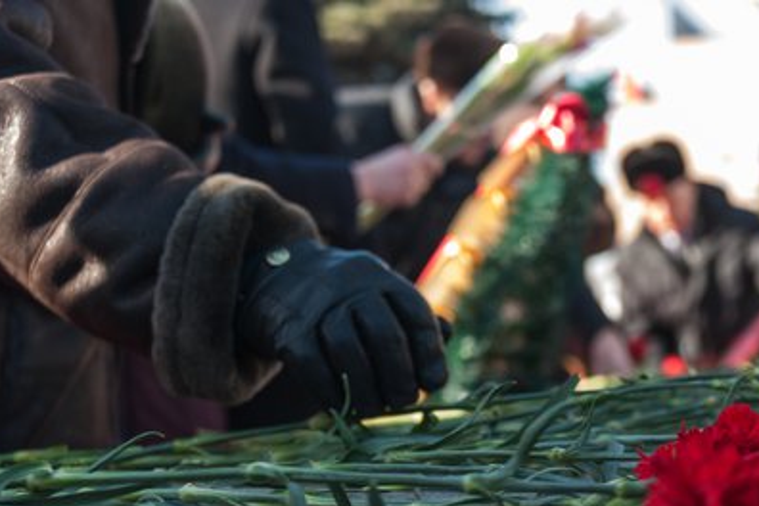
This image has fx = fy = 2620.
**Question:** Please tell me the depth of point (x=733, y=426) as seen from the camera.
**Answer:** 1.10 metres

**Question:** From where this photo was taken, how far away is the black leather glove?
**Answer:** 1.26 metres

**Question:** Report the point-to-point distance between point (x=733, y=426) and the black leather glove at (x=342, y=326).
**Answer:** 0.24 metres

**Question:** please estimate depth for point (x=698, y=497)
**Answer:** 1.03 metres

**Question:** Estimate the distance from the camera to point (x=250, y=355).
**Answer:** 1.33 metres

